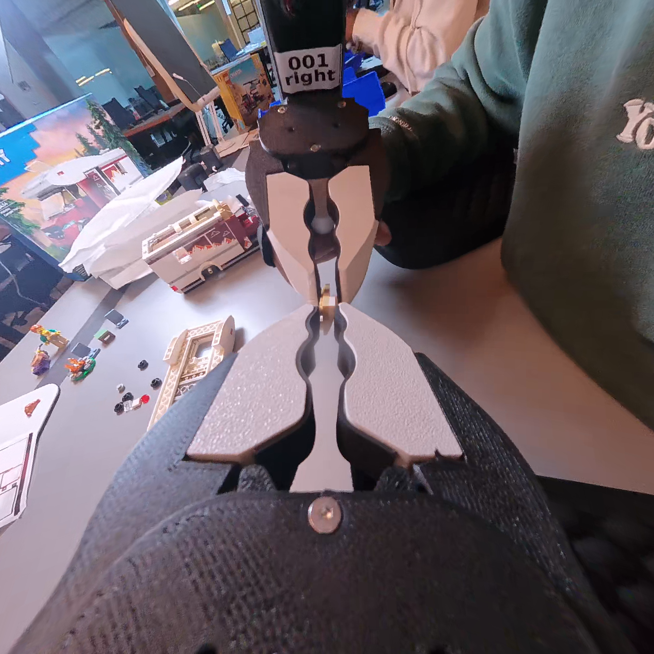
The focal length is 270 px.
the spot at 500,275 observed depth (cm): 24
the spot at 634,340 range from camera (cm): 15
more distant of the spot at 379,319 / the spot at 622,463: spot at 379,319
the spot at 419,480 z distance from camera (cm): 6
nearest pick (the spot at 119,59, the spot at 229,51): spot at 119,59
